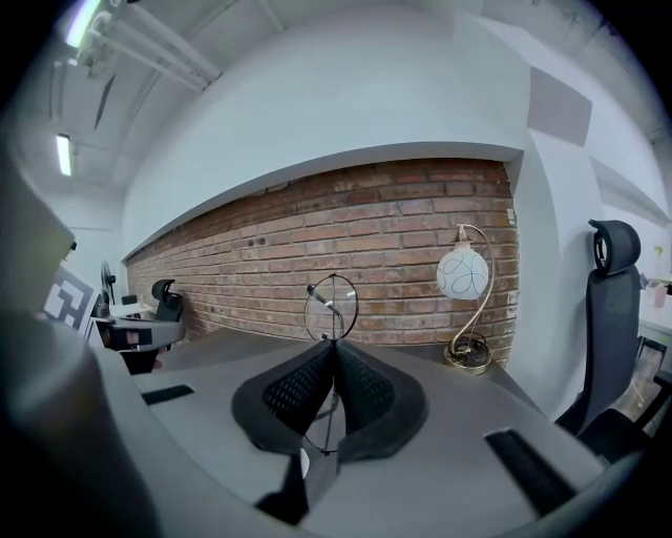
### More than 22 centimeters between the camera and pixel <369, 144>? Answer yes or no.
Yes.

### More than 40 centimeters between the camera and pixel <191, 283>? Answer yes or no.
Yes.

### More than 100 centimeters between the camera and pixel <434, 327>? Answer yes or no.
No.

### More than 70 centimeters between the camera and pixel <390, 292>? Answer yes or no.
No.

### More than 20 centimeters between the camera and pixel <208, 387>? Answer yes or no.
Yes.

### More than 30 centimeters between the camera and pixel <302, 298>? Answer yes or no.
Yes.

